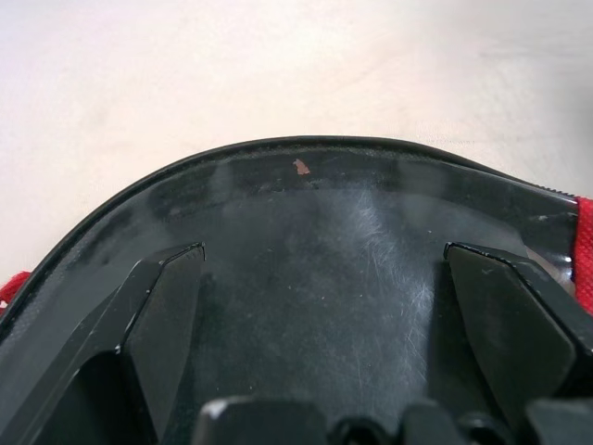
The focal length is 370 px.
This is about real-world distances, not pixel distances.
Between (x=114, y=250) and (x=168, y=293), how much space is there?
5.1 centimetres

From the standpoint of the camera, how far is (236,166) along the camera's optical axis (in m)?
0.126

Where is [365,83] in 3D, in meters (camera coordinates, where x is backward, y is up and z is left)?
(-0.176, 0.071, -0.034)

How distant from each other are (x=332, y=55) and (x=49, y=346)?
0.181 m

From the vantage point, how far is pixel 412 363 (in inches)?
3.52

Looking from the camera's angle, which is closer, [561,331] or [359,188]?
[561,331]

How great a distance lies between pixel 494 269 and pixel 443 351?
0.024m

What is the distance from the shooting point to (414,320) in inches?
3.76

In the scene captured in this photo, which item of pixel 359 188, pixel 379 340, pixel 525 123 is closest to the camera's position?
pixel 379 340

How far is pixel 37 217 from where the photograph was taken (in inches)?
5.54

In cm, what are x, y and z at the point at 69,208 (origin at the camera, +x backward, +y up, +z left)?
(-14.3, 0.9, 8.9)

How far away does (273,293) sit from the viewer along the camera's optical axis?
0.340ft

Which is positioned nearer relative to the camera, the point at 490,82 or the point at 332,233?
the point at 332,233

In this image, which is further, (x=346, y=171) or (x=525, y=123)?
(x=525, y=123)

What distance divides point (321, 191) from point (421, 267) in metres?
0.039

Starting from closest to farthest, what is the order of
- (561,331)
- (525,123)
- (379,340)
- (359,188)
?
(561,331), (379,340), (359,188), (525,123)

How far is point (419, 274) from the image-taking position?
0.335 ft

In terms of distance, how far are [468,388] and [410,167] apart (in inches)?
2.53

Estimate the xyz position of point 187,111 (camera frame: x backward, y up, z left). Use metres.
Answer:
(-0.173, 0.056, 0.051)

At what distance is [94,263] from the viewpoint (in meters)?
0.114

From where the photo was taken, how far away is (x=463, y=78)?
17.3cm

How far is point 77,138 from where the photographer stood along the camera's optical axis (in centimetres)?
16.7

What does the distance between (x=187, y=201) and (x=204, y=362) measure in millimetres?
54
